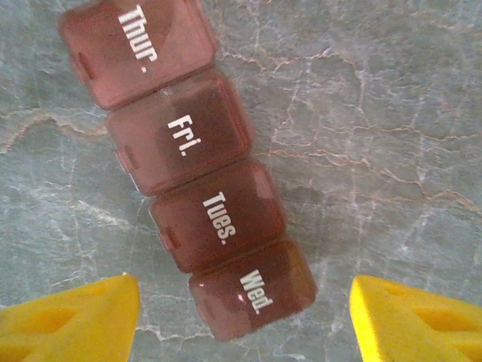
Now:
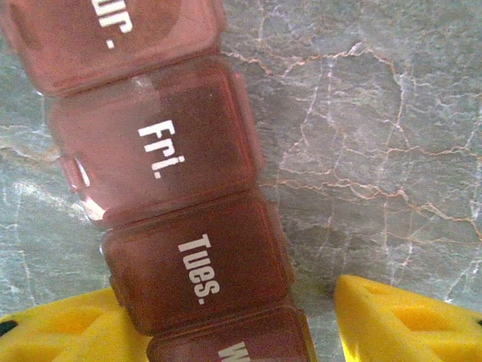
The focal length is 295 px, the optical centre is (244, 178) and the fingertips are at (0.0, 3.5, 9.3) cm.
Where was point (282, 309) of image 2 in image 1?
[282, 242]
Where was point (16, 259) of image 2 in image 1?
[68, 213]
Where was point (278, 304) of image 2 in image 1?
[279, 238]
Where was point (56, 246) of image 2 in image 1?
[99, 203]
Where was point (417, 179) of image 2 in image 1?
[376, 150]
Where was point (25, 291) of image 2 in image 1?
[74, 239]
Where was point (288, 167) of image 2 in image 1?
[278, 140]
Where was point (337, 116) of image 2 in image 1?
[314, 102]
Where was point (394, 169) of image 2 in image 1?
[358, 142]
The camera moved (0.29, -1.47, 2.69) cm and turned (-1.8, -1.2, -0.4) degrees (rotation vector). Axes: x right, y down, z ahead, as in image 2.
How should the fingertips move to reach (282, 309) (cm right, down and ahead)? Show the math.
Match in image 1: (282, 242)
Lens distortion: small
With the camera's turn undone = (282, 242) rotated by (1.8, 1.2, 0.4) degrees = (288, 233)
Shift in y = 233 - 309 = -76 px
Pixels from centre = 233 - 178 = 55 px
Depth = (focal length * move down - pixels from centre * move ahead) / shift = (295 * (-1.47) - 55 * 2.69) / (-76) = (-433.65 - 147.95) / (-76) = -581.6 / (-76) = 7.7 cm
Right of the camera = (x - centre x) * depth / focal length = (282 - 244) * 7.7 / 295 = 1.0 cm
Down from the camera = (y - centre y) * depth / focal length = (309 - 178) * 7.7 / 295 = 3.4 cm
Offset = (right, down, depth) - fingertips = (1.0, 3.4, 7.7) - (0.0, 3.5, 9.3) = (1.0, -0.1, -1.6) cm
Would the fingertips close on that exact spot? yes
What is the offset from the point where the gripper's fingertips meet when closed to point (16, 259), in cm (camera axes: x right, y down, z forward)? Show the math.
Match in image 1: (68, 213)
Lens distortion: small
With the camera's turn undone = (68, 213) rotated by (1.8, 1.2, 0.4) degrees = (77, 202)
Shift in x = 77 - 16 = 61 px
Pixels from centre = 77 - 244 = -167 px
Depth = (focal length * move right - pixels from centre * move ahead) / shift = (295 * 0.29 - (-167) * 2.69) / 61 = (85.55 - (-449.23)) / 61 = 534.78 / 61 = 8.8 cm
Right of the camera = (x - centre x) * depth / focal length = (16 - 244) * 8.8 / 295 = -6.8 cm
Down from the camera = (y - centre y) * depth / focal length = (259 - 178) * 8.8 / 295 = 2.4 cm
Offset = (right, down, depth) - fingertips = (-6.8, 2.4, 8.8) - (0.0, 3.5, 9.3) = (-6.8, -1.1, -0.5) cm
Would the fingertips close on that exact spot? no
